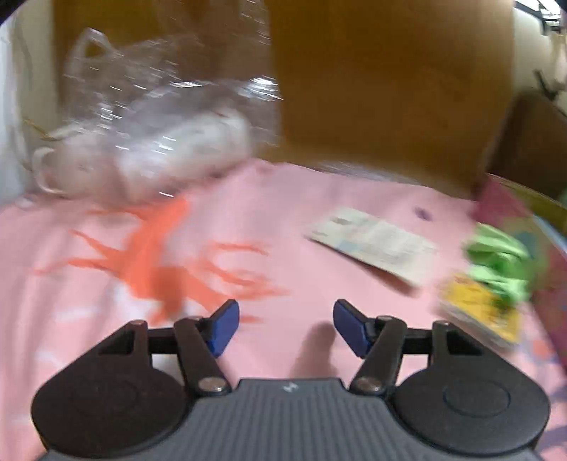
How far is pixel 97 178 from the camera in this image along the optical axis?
217mm

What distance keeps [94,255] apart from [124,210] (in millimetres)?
72

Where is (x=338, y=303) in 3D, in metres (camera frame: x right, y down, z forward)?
(0.026, 0.032, 0.137)

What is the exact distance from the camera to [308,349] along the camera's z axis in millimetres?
151

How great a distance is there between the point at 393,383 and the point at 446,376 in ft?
0.050

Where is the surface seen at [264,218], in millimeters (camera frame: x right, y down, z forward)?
(-24, -23, 247)

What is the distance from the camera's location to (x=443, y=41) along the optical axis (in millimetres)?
234

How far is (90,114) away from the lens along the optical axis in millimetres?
225

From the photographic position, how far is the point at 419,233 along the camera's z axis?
0.264m

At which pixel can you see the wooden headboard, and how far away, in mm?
(383, 88), 300 mm

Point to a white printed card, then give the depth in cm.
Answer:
(371, 244), 23.7 cm

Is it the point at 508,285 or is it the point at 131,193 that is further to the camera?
the point at 131,193

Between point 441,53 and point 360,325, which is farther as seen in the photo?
point 441,53

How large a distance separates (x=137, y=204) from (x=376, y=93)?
329 millimetres

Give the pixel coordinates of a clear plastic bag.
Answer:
(152, 142)

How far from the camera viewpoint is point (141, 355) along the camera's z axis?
0.224 feet

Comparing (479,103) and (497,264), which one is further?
(479,103)

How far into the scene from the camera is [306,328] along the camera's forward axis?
16.3 cm

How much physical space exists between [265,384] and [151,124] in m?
0.260

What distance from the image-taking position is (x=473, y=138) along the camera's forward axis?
328mm
